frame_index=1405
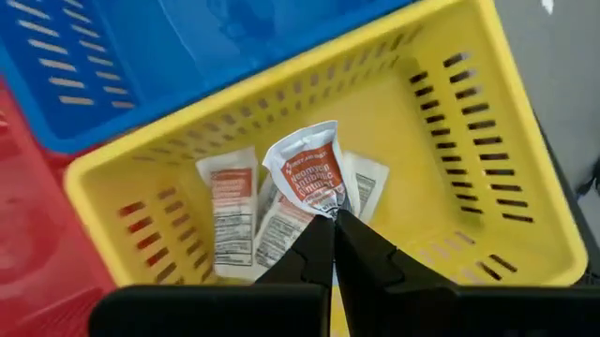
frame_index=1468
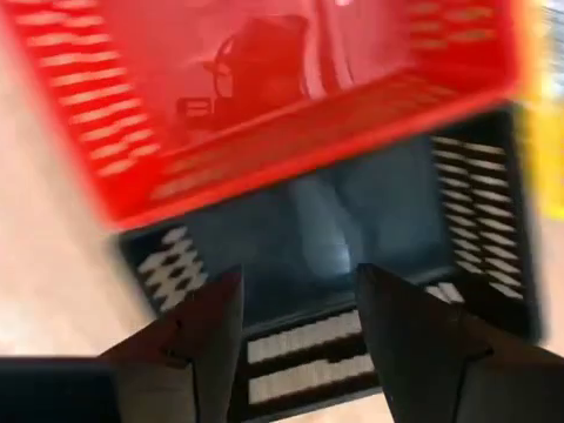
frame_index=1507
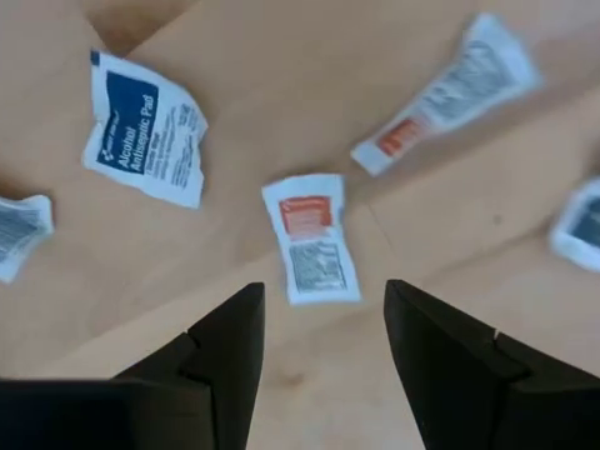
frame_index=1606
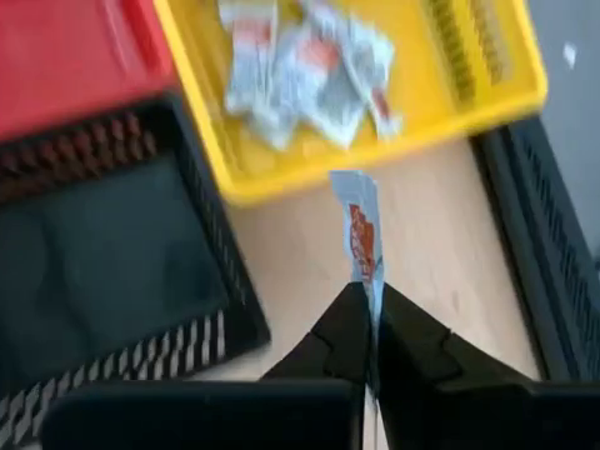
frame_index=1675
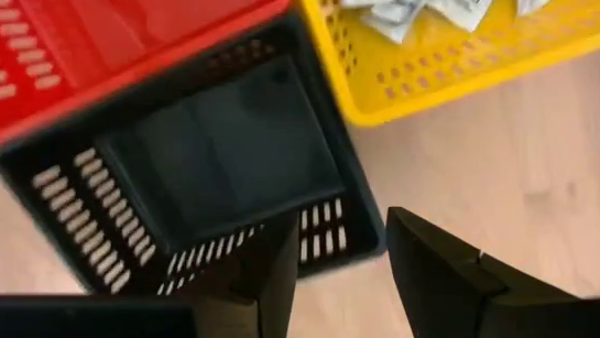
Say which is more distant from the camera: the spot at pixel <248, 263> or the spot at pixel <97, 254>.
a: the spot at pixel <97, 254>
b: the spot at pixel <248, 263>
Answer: a: the spot at pixel <97, 254>
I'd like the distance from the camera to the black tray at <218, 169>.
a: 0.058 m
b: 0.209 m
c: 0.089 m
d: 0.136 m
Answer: b: 0.209 m
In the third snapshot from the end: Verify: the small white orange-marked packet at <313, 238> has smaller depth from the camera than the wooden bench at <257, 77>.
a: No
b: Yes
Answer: a: No
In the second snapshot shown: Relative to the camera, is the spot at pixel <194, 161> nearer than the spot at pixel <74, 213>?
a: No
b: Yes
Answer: b: Yes
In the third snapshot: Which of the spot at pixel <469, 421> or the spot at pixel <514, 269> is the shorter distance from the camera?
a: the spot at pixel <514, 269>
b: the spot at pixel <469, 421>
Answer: b: the spot at pixel <469, 421>
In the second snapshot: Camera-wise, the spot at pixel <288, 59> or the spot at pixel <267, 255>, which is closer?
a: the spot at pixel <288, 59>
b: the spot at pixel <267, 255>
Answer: a: the spot at pixel <288, 59>
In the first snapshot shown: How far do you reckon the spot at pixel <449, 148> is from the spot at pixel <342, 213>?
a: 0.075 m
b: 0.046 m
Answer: a: 0.075 m
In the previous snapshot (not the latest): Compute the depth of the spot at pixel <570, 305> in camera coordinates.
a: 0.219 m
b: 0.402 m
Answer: a: 0.219 m
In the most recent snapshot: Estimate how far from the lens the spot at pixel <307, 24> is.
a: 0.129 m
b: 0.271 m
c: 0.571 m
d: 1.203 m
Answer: a: 0.129 m
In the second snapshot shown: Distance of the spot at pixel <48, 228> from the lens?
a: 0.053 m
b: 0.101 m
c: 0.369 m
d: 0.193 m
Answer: d: 0.193 m
